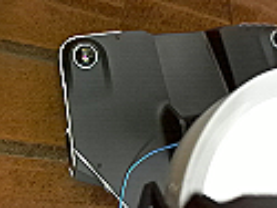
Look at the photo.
Operator: Estimate depth: the spot at (195, 195). Measure in mm.
Robot: 139 mm
Operator: Could you work out the distance between the spot at (14, 186) and the spot at (158, 105) (mm)?
Robot: 533 mm
Operator: Estimate the camera's range to the spot at (1, 178). Measure in mm.
Robot: 612 mm
Operator: is the camera less than 800 mm away from the spot at (158, 105)
Robot: yes
